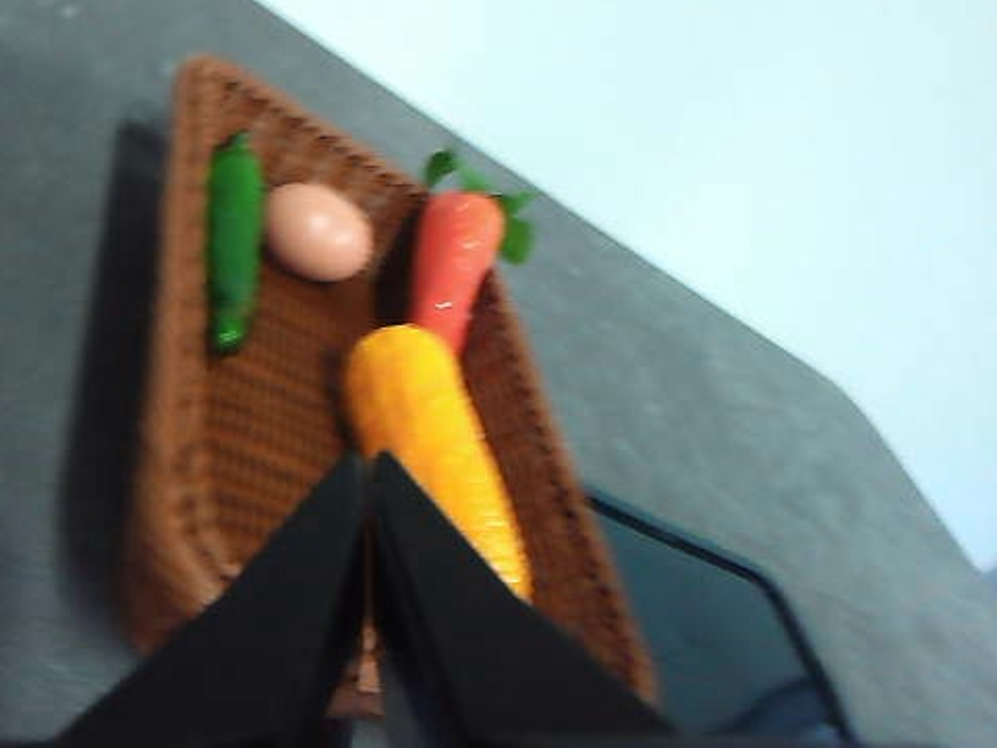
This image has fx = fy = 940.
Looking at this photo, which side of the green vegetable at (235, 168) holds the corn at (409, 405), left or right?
Right
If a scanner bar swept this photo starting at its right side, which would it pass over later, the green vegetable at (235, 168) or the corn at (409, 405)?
The green vegetable
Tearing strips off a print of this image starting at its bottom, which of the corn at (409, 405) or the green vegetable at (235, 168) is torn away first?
The corn
